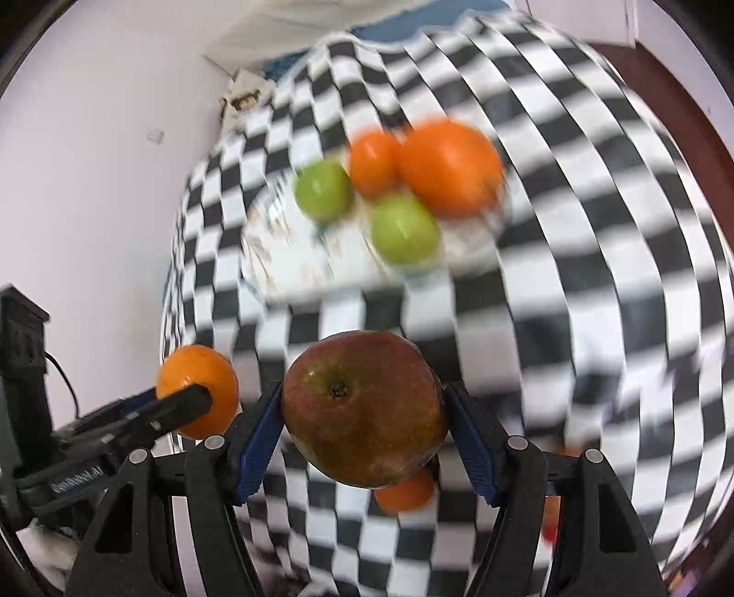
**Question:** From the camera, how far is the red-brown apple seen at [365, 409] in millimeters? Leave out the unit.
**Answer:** 85

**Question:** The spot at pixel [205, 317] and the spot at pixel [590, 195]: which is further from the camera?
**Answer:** spot at pixel [205, 317]

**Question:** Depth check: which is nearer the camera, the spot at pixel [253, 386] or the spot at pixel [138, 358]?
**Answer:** spot at pixel [253, 386]

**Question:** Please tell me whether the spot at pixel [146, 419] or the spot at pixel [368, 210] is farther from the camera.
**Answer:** spot at pixel [368, 210]

